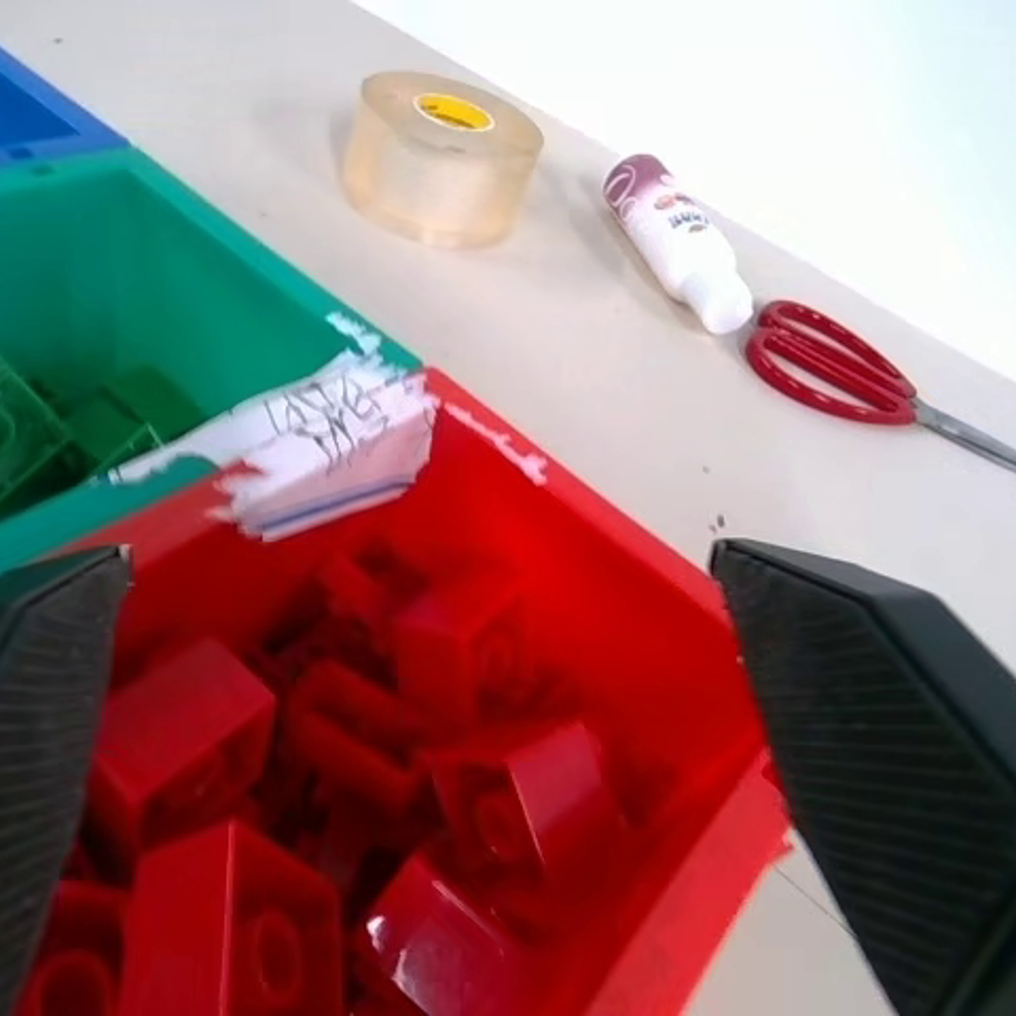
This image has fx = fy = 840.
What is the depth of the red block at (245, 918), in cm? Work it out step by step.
Real size ≈ 3.5 cm
Edges: (128, 918), (339, 918)
Size in the image = 339 − 128 = 211 px
Depth = focal length × real size / size in the image = 840 × 3.5 / 211 = 13.9 cm
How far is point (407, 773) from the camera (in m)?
0.180
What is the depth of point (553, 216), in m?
0.497
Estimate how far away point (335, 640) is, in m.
0.203
